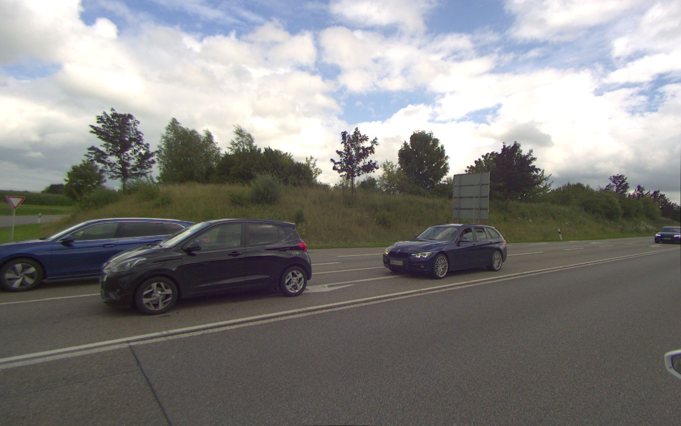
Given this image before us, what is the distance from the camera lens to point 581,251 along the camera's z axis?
56.6ft

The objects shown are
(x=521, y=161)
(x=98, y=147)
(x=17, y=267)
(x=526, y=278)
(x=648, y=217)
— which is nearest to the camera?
(x=17, y=267)

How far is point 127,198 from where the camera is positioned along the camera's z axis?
2746 cm

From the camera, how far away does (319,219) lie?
25691 mm

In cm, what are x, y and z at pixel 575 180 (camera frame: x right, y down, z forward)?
(5219, -757, 7861)

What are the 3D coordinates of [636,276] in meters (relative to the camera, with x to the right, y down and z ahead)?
(8.15, 1.62, 9.71)

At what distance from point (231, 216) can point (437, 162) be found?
27.3 metres

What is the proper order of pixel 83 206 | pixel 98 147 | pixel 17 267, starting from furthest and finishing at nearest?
1. pixel 98 147
2. pixel 83 206
3. pixel 17 267

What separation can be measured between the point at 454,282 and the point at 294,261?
3.84 metres

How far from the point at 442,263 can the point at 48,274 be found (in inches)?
360

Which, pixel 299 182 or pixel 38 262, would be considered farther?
pixel 299 182

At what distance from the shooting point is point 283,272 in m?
6.81

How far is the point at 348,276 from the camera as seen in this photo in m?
9.04

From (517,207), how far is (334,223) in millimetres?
27808

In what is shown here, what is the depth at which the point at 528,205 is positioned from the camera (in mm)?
44171

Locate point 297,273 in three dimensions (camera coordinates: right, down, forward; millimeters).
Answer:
(-922, 1110, 6994)

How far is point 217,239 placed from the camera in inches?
292

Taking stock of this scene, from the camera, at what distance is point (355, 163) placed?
3065cm

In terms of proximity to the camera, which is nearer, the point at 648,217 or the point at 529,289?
the point at 529,289

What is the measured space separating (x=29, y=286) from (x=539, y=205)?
49.5 m

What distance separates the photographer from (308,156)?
36431mm

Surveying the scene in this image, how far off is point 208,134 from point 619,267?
41535 millimetres

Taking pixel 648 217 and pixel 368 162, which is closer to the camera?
pixel 368 162
